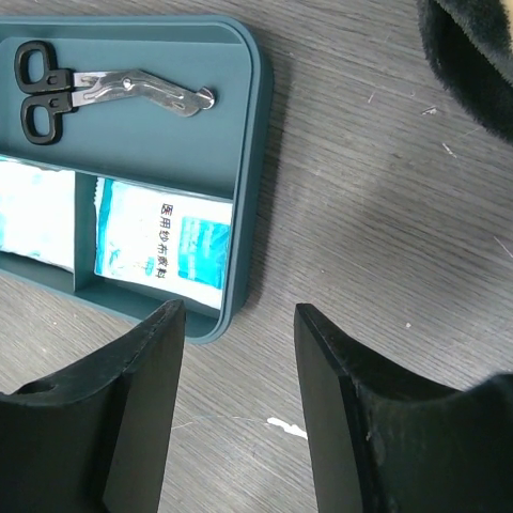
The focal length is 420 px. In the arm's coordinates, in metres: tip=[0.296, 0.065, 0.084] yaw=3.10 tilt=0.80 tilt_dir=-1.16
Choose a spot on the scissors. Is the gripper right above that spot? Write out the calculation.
Scissors: at (53, 95)
Going straight down, the gripper lands at: (300, 273)
Error right in the image ≈ -0.156 m
Error up in the image ≈ 0.101 m
Image right, in the arm's axes = (cos(yaw), sin(yaw)) = (cos(3.10), sin(3.10)) = (-0.999, 0.042)
Image up, in the arm's axes = (-sin(yaw), cos(yaw)) = (-0.042, -0.999)
Move = error right × image right + error up × image up = -0.156 × (-0.999, 0.042) + 0.101 × (-0.042, -0.999) = (0.152, -0.107) m
Target = tip + move = (0.296, 0.065) + (0.152, -0.107) = (0.448, -0.042) m
Distance to move = √(0.152² + (-0.107)²) = 0.186 m
Lined up (within 0.02 m)? 0.186 ≥ 0.02, so no
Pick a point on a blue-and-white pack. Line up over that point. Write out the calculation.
Blue-and-white pack: at (162, 239)
Going straight down, the gripper lands at: (300, 273)
Error right in the image ≈ -0.078 m
Error up in the image ≈ 0.015 m
Image right, in the arm's axes = (cos(yaw), sin(yaw)) = (cos(3.10), sin(3.10)) = (-0.999, 0.042)
Image up, in the arm's axes = (-sin(yaw), cos(yaw)) = (-0.042, -0.999)
Move = error right × image right + error up × image up = -0.078 × (-0.999, 0.042) + 0.015 × (-0.042, -0.999) = (0.077, -0.018) m
Target = tip + move = (0.296, 0.065) + (0.077, -0.018) = (0.373, 0.047) m
Distance to move = √(0.077² + (-0.018)²) = 0.079 m
Already lined up (within 0.02 m)? 0.079 ≥ 0.02, so no
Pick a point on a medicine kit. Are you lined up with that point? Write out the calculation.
Medicine kit: at (111, 133)
Going straight down, the gripper lands at: (300, 273)
Error right in the image ≈ -0.117 m
Error up in the image ≈ 0.076 m
Image right, in the arm's axes = (cos(yaw), sin(yaw)) = (cos(3.10), sin(3.10)) = (-0.999, 0.042)
Image up, in the arm's axes = (-sin(yaw), cos(yaw)) = (-0.042, -0.999)
Move = error right × image right + error up × image up = -0.117 × (-0.999, 0.042) + 0.076 × (-0.042, -0.999) = (0.114, -0.081) m
Target = tip + move = (0.296, 0.065) + (0.114, -0.081) = (0.410, -0.016) m
Distance to move = √(0.114² + (-0.081)²) = 0.140 m
Lined up (within 0.02 m)? 0.140 ≥ 0.02, so no
